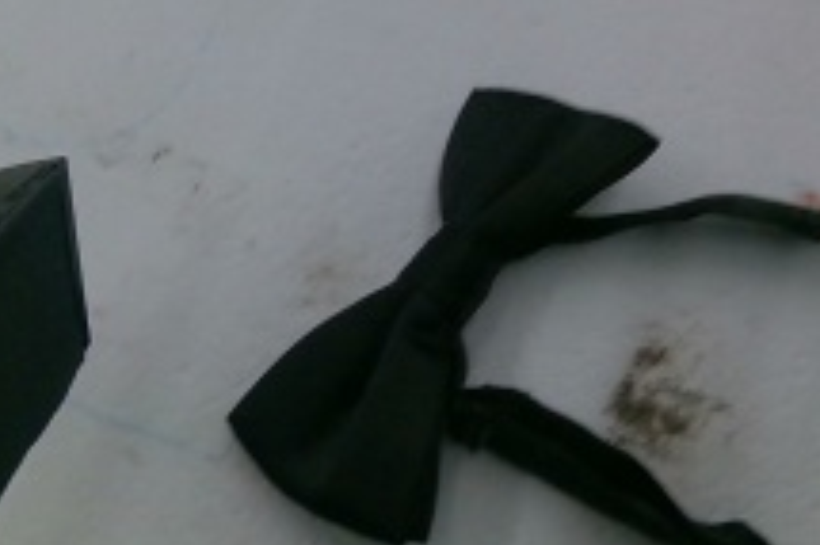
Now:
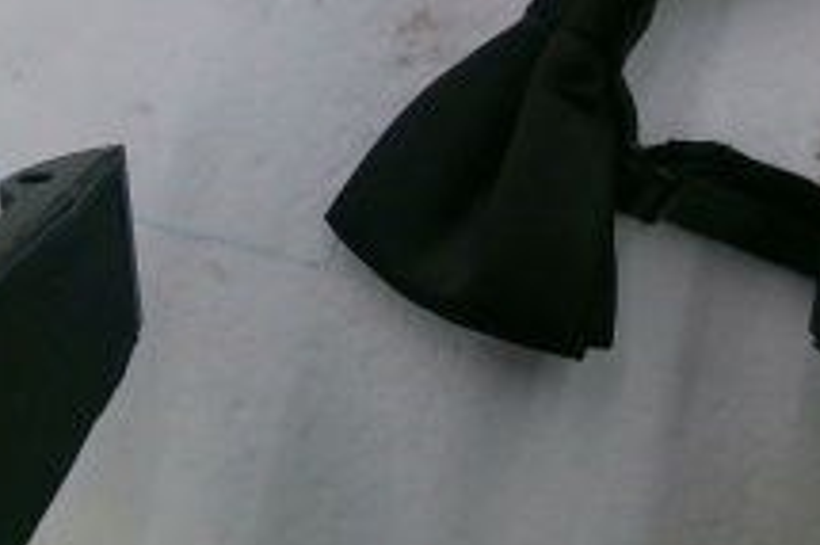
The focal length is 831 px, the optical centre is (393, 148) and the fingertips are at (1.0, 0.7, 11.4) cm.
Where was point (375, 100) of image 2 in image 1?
[280, 330]
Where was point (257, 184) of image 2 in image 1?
[177, 386]
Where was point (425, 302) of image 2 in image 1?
[295, 495]
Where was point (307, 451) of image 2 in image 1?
out of view
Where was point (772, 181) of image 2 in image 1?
[557, 426]
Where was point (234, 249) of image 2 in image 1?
[149, 439]
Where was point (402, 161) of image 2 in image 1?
[292, 379]
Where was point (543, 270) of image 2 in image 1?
[384, 474]
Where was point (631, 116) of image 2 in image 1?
[462, 364]
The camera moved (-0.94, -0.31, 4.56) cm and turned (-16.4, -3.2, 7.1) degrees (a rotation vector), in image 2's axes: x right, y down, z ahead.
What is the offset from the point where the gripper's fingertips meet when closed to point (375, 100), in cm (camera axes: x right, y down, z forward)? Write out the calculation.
In image 1: (280, 330)
Lens distortion: small
Corrected for the turn = (280, 330) rotated by (16.4, 3.2, -7.1) degrees = (337, 99)
Shift in x = 337 - 375 = -38 px
Pixels from centre = 337 - 393 = -56 px
Depth = (focal length × move right - pixels from centre × move ahead) / shift = (831 × (-0.94) - (-56) × 4.56) / (-38) = (-781.14 - (-255.36)) / (-38) = -525.78 / (-38) = 13.8 cm
Right of the camera = (x - centre x) × depth / focal length = (375 - 393) × 13.8 / 831 = -0.3 cm
Down from the camera = (y - centre y) × depth / focal length = (100 - 148) × 13.8 / 831 = -0.8 cm
From the fingertips = (right, down, depth) - fingertips = (-0.3, -0.8, 13.8) - (1.0, 0.7, 11.4) = (-1.3, -1.5, 2.4) cm
Between the fingers? no
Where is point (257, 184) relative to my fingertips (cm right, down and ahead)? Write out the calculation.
In image 1: (177, 386)
Lens distortion: small
Corrected for the turn = (177, 386) rotated by (16.4, 3.2, -7.1) degrees = (249, 162)
Shift in y = 162 - 184 = -22 px
Pixels from centre = 162 - 148 = 14 px
Depth = (focal length × move down - pixels from centre × move ahead) / shift = (831 × (-0.31) - 14 × 4.56) / (-22) = (-257.61 - 63.84) / (-22) = -321.45 / (-22) = 14.6 cm
Right of the camera = (x - centre x) × depth / focal length = (257 - 393) × 14.6 / 831 = -2.4 cm
Down from the camera = (y - centre y) × depth / focal length = (184 - 148) × 14.6 / 831 = 0.6 cm
From the fingertips = (right, down, depth) - fingertips = (-2.4, 0.6, 14.6) - (1.0, 0.7, 11.4) = (-3.4, -0.1, 3.2) cm
Between the fingers? no
